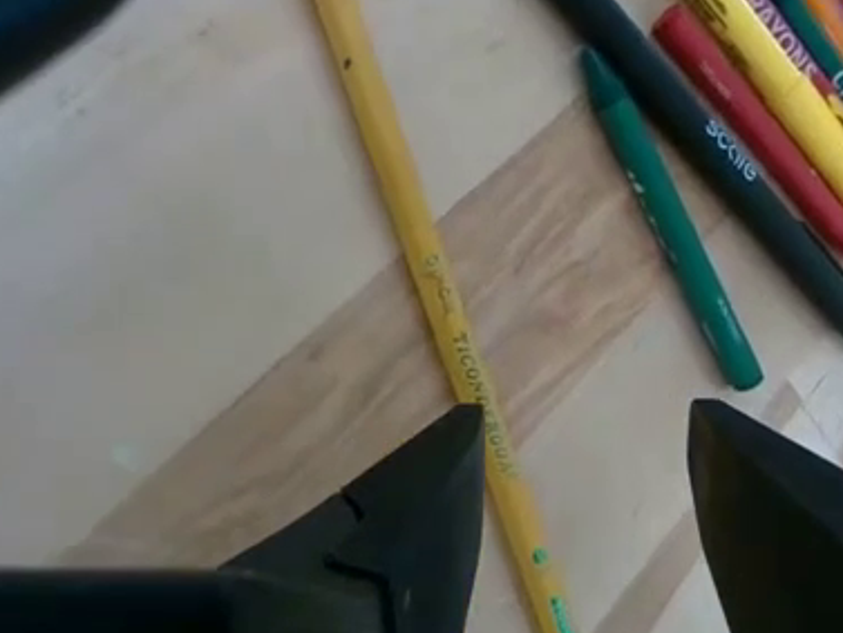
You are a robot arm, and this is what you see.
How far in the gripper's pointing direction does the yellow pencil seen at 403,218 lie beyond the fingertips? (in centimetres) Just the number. 3.8
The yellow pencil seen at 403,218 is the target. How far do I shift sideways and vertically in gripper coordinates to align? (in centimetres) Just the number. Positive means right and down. (-3.3, -2.5)
